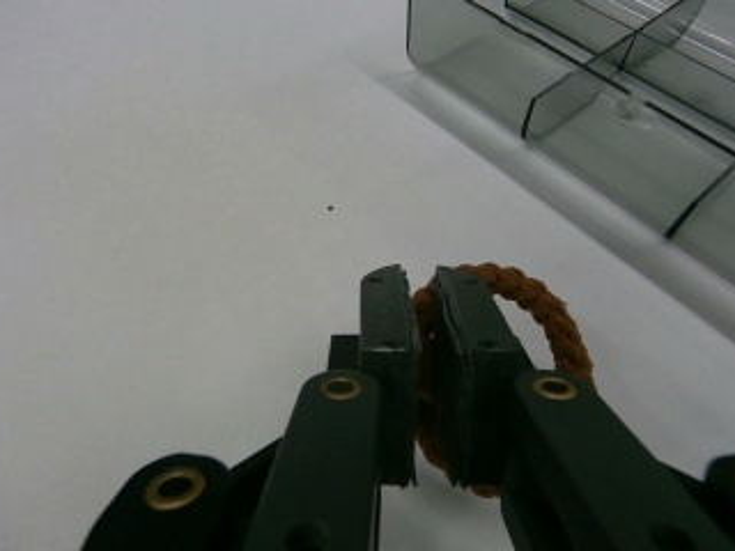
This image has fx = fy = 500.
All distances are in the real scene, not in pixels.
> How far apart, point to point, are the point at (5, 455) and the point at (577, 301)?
About 16.3 cm apart.
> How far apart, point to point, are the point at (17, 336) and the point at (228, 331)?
About 6.2 cm apart.
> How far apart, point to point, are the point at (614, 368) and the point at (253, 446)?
About 10.1 cm apart.
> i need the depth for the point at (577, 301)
15.1 cm from the camera.
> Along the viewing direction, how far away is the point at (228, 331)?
Approximately 14.7 cm.
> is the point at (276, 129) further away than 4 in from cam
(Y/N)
Y.
